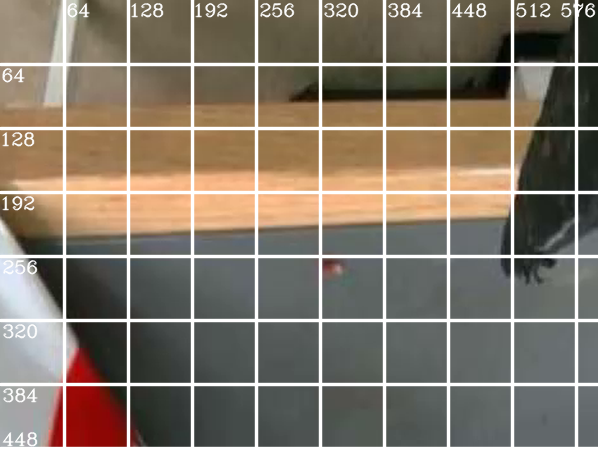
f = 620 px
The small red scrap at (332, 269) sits 242 mm from the camera.
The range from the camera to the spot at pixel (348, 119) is 221 mm.
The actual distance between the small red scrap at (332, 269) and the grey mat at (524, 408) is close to 169 mm.
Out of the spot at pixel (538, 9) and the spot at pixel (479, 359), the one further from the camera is the spot at pixel (538, 9).
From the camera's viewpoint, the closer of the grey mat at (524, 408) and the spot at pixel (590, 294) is the spot at pixel (590, 294).
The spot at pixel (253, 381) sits 305 mm from the camera.
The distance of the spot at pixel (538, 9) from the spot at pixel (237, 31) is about 554 mm.
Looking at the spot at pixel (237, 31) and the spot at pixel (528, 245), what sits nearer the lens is the spot at pixel (528, 245).
